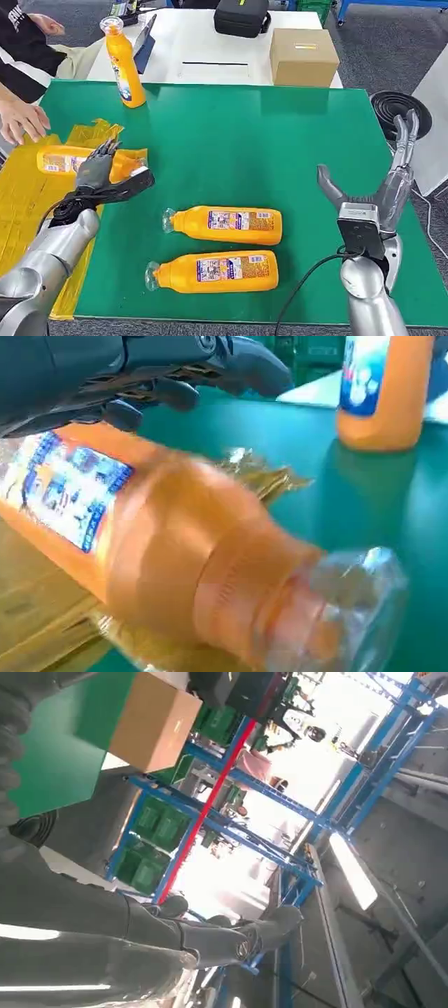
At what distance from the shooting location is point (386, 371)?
1.310 feet

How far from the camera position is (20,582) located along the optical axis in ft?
0.802

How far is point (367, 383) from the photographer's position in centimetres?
41.2

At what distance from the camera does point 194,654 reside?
18.4 centimetres

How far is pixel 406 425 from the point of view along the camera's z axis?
42.6cm

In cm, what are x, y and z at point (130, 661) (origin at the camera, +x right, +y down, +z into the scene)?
(-4.6, 7.7, 18.9)

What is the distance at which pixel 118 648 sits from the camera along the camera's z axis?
19.6 cm

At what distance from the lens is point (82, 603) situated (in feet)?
0.741

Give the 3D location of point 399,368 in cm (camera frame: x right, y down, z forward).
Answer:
(17.0, -13.3, 39.6)

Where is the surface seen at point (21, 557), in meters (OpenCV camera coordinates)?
(-0.145, 0.039, 0.269)

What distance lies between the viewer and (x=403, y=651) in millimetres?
184

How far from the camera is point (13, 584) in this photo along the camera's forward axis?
24.3 centimetres
